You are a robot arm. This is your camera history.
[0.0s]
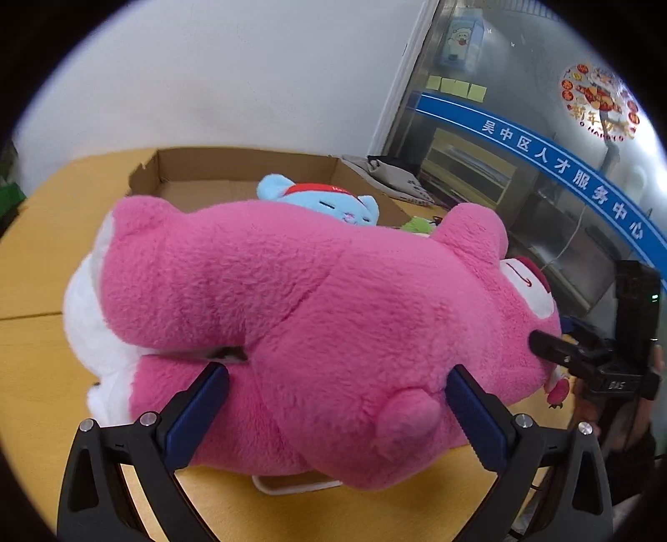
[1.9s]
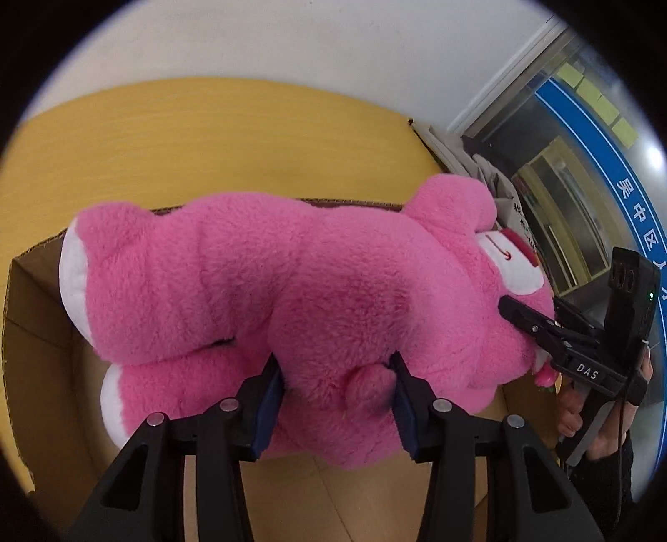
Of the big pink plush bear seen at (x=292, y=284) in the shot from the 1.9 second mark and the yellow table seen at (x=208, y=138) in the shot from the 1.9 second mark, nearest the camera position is the big pink plush bear.
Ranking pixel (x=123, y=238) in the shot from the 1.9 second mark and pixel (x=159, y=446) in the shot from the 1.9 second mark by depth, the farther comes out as pixel (x=123, y=238) in the shot from the 1.9 second mark.
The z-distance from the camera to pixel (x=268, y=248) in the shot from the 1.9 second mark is 101 mm.
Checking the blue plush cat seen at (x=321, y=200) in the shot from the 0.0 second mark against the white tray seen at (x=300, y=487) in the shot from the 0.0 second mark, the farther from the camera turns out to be the blue plush cat.
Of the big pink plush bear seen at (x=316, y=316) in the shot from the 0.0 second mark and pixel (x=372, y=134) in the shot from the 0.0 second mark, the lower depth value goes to the big pink plush bear seen at (x=316, y=316) in the shot from the 0.0 second mark.
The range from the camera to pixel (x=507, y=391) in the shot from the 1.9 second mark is 268 mm.
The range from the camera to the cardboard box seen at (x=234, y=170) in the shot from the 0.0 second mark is 496 mm.
